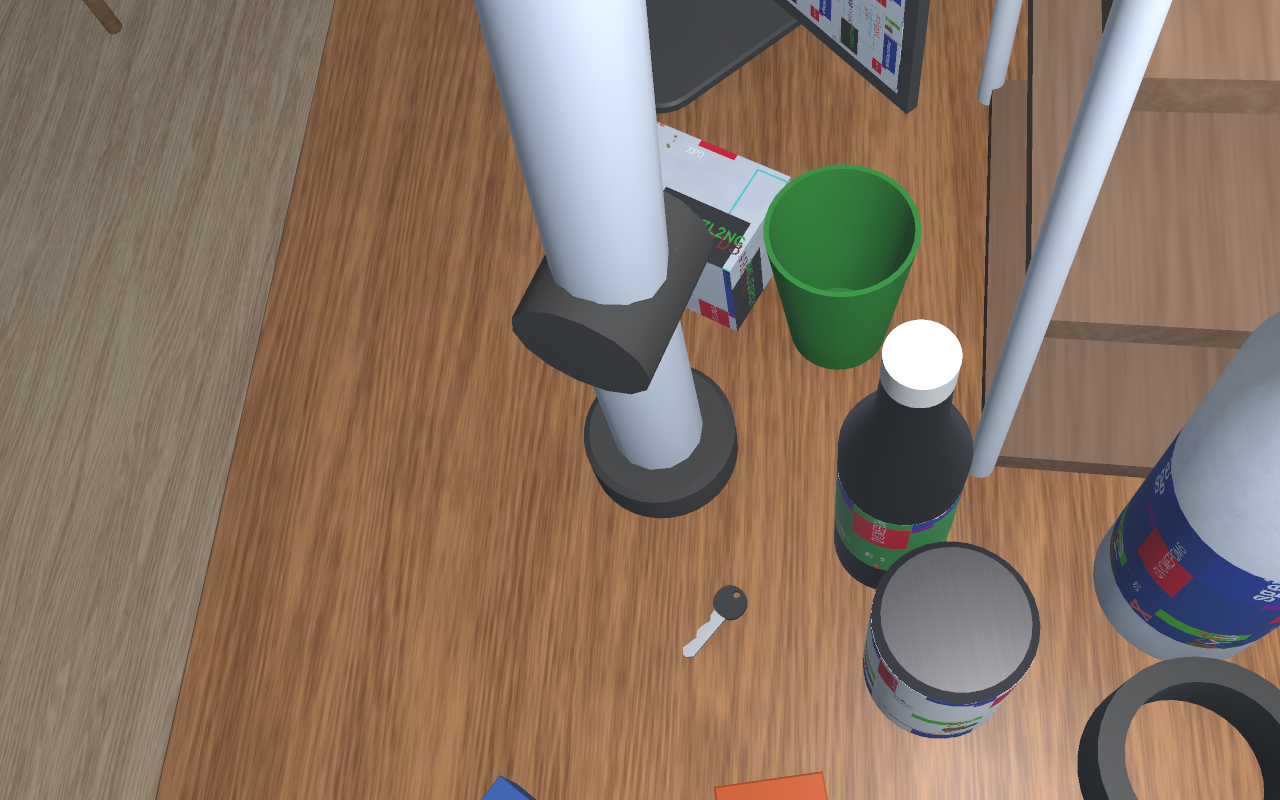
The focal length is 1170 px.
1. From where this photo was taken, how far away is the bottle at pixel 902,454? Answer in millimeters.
around 494 millimetres
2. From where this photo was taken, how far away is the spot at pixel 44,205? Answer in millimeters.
around 1906 millimetres
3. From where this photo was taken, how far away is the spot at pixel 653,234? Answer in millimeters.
around 453 millimetres
